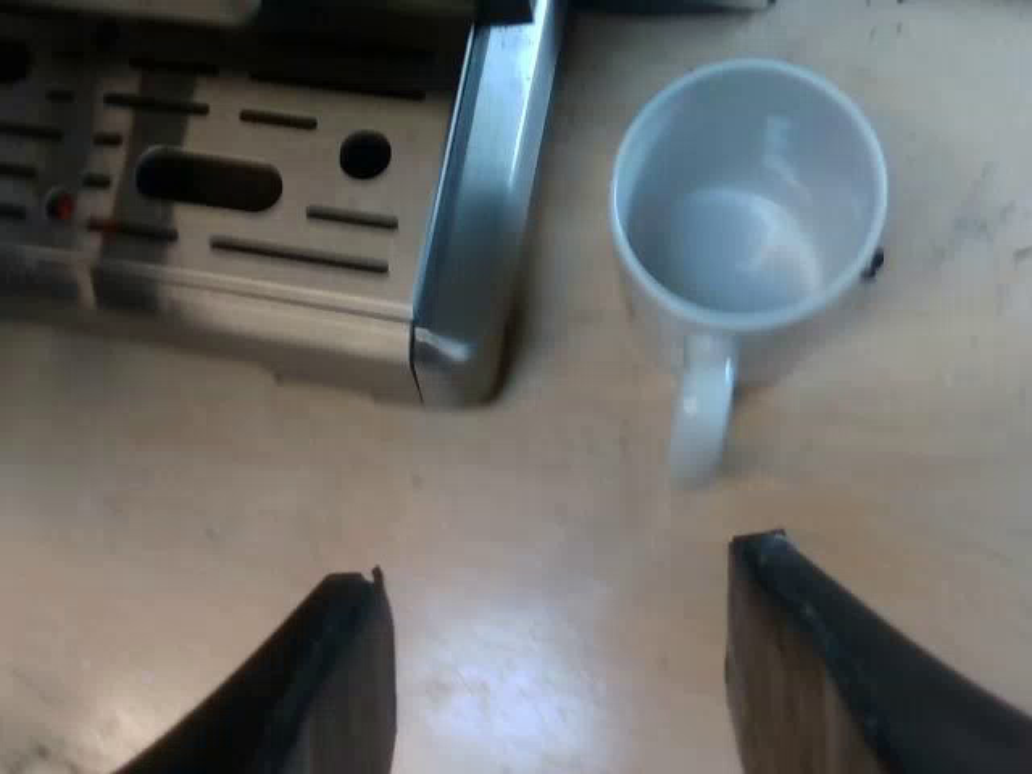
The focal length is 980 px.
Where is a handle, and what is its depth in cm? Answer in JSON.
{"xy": [711, 355], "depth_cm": 29.8}
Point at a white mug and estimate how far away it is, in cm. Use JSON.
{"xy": [750, 192], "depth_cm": 37.5}
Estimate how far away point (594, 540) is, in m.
0.374
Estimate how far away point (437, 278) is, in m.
0.342
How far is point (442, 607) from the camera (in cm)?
37.7
